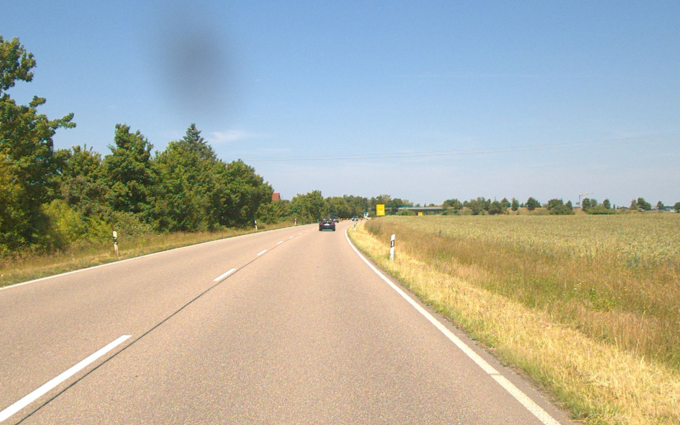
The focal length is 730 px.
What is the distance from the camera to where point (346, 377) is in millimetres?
7132

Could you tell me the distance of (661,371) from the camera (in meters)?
7.56

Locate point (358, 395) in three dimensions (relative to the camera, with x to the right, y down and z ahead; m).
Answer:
(0.16, 1.51, 6.32)

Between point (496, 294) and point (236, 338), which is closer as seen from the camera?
point (236, 338)

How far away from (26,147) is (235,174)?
2030 inches

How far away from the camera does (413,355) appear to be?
821 centimetres

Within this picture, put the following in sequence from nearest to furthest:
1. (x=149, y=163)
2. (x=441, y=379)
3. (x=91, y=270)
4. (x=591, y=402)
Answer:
1. (x=591, y=402)
2. (x=441, y=379)
3. (x=91, y=270)
4. (x=149, y=163)

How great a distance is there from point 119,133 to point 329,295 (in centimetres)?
3678

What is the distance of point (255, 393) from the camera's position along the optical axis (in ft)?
20.9

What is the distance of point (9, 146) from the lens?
83.8 feet

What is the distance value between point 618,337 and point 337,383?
5189 millimetres

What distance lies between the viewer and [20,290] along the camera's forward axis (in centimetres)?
1450

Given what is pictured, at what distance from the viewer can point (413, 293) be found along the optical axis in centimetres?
1497

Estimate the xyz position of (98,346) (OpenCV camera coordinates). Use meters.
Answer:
(-2.83, 1.50, 8.52)

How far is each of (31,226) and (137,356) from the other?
2109 cm

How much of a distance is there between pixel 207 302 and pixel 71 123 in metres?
17.5

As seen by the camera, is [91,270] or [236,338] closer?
[236,338]

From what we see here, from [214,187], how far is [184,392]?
6119cm

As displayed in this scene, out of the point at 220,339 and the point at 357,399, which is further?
the point at 220,339

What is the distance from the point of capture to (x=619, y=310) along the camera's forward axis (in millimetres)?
10746

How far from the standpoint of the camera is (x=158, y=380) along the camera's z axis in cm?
680

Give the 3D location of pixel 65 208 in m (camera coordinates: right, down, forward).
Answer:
(-12.31, -0.14, 32.61)

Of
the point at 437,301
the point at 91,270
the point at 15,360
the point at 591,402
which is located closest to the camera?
the point at 591,402
